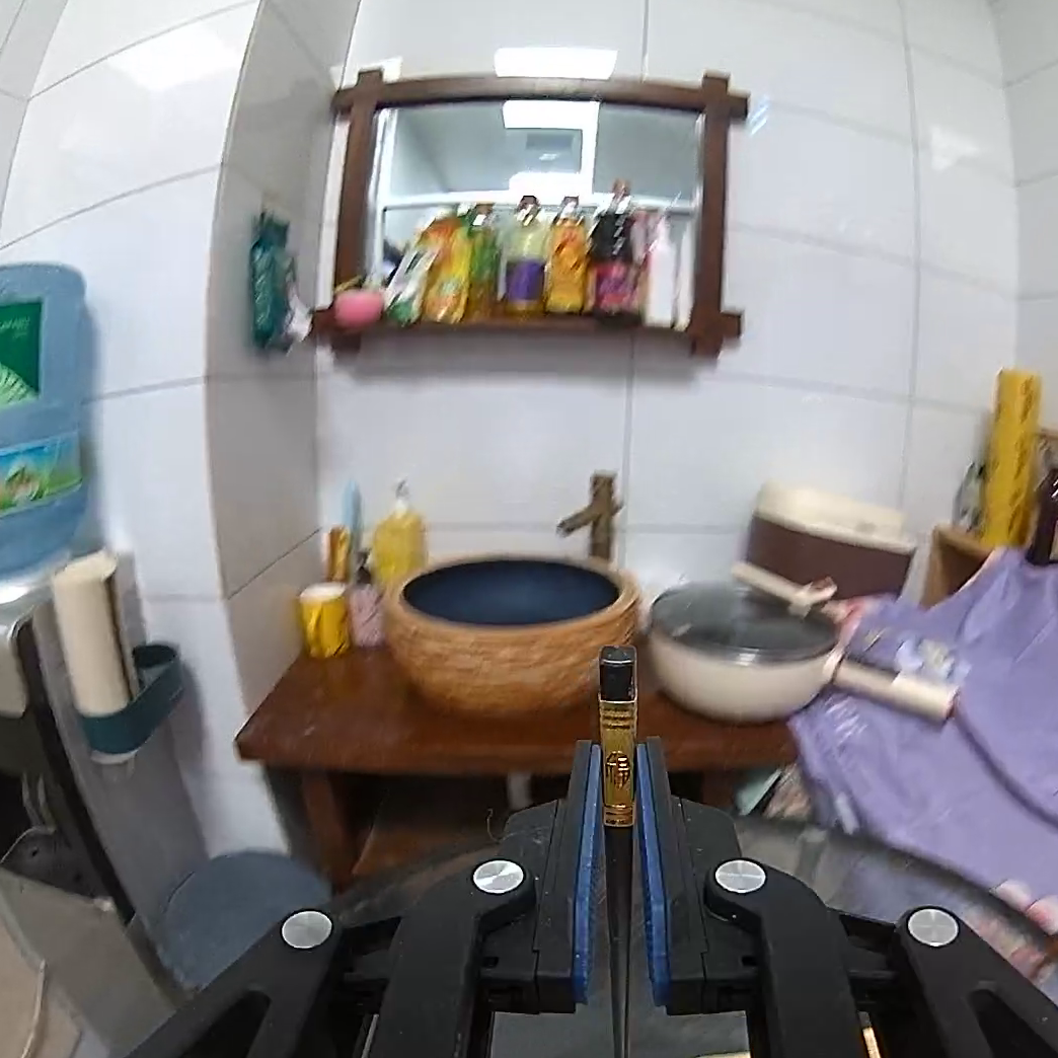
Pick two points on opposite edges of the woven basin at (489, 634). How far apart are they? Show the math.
Real span ≈ 34.6 cm
Edges: (386, 635), (632, 635)
Span in pixels = 632 − 386 = 246 px
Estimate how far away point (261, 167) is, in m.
0.65
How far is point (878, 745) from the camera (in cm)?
81.1
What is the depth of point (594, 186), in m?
0.98
